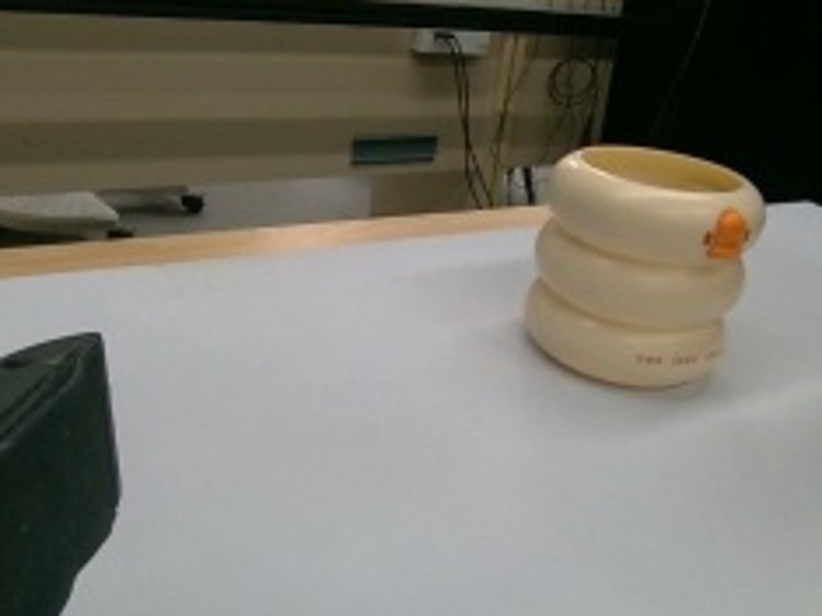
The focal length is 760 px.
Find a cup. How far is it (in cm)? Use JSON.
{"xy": [648, 236], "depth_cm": 33.2}
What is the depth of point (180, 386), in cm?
33.8
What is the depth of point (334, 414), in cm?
32.9
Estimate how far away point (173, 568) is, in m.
0.242
